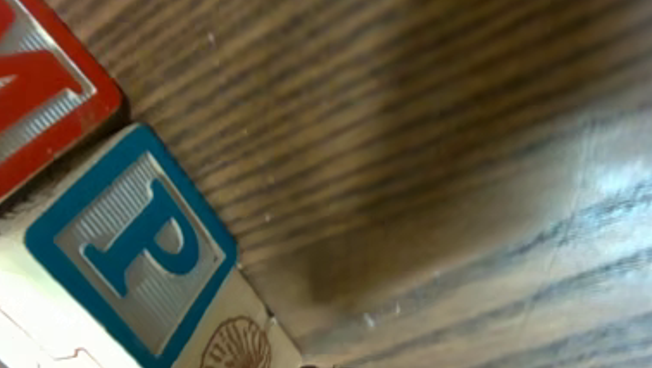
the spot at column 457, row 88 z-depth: 72 millimeters.
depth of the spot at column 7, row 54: 76 millimeters.
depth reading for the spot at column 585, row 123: 70 millimeters.
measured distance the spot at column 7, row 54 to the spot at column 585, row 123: 76 millimeters.
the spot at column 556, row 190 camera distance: 76 millimeters.
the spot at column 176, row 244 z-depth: 90 millimeters.
